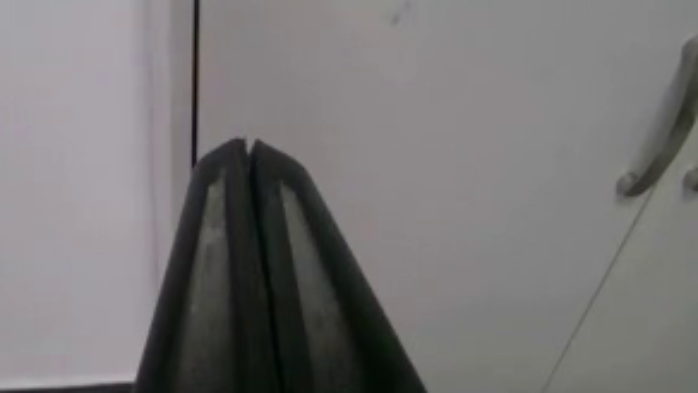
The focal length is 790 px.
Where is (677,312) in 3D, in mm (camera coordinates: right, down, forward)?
(196, 72, 530)

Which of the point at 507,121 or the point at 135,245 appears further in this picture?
the point at 135,245

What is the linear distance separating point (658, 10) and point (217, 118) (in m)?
0.19

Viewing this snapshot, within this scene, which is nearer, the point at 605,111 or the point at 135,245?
the point at 605,111

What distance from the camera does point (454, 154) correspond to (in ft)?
1.27

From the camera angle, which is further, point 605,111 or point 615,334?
point 615,334

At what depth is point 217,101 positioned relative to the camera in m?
0.32

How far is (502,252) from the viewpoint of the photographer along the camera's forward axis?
447 millimetres

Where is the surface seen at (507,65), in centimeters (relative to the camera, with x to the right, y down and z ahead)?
(6.5, -5.6, 35.8)

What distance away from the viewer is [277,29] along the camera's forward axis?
12.19 inches

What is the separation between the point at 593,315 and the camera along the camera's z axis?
1.679ft

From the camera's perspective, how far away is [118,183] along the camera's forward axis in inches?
26.79

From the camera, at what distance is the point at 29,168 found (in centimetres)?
64.7

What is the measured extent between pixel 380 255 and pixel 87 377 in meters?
0.56

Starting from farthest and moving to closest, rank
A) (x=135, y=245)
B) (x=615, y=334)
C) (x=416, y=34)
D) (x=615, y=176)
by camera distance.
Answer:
(x=135, y=245)
(x=615, y=334)
(x=615, y=176)
(x=416, y=34)

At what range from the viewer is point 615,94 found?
388mm

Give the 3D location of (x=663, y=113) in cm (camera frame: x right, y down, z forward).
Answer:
(14.2, -3.8, 40.3)

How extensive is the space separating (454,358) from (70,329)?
46.3cm

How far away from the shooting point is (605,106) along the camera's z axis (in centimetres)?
39.2

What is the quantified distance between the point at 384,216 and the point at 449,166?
40mm

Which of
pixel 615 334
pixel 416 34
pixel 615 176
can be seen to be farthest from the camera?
pixel 615 334

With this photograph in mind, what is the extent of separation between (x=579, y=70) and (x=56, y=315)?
23.51 inches

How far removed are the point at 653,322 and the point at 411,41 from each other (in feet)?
0.95
